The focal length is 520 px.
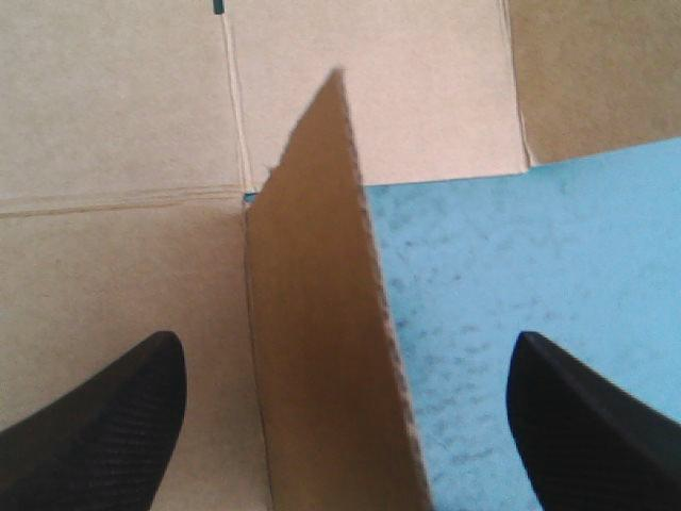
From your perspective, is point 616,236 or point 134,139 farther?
point 616,236

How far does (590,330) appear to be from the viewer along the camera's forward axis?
0.654 feet

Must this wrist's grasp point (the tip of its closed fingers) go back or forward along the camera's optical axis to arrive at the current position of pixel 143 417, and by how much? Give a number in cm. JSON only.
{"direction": "back", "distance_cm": 2.3}

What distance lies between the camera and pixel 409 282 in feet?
0.610

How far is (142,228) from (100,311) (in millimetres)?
28

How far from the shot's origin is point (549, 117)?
0.200m

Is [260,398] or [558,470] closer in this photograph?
[558,470]

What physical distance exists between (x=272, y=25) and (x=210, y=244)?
0.263 feet

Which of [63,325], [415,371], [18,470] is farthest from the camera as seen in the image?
[415,371]

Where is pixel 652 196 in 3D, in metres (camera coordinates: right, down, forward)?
(0.124, -0.014, 0.211)

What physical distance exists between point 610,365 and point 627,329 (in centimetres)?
1.5

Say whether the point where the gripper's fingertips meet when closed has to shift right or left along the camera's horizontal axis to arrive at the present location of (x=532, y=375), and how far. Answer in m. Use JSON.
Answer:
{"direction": "right", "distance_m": 0.038}

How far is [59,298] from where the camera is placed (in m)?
0.161

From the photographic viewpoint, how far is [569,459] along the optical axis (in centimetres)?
9.4

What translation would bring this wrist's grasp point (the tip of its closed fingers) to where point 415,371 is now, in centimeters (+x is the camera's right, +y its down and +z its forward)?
(2.5, 1.7, 6.1)

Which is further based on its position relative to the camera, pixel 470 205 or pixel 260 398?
pixel 470 205

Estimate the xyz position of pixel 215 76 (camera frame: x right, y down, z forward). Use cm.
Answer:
(-4.2, -5.2, 17.9)

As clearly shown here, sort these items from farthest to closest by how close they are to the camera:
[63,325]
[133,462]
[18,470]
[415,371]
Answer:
[415,371] > [63,325] > [133,462] > [18,470]

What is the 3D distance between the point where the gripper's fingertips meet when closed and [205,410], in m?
0.067

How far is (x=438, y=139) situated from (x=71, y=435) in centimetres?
15.4

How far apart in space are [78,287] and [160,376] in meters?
0.073

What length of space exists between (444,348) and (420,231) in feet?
0.139

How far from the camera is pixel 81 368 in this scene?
6.34 inches

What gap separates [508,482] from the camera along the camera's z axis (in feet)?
0.610

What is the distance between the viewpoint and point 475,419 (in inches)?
7.26

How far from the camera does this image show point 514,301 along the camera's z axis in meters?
0.195

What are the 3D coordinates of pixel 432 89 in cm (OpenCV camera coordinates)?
(3.5, -5.3, 19.7)
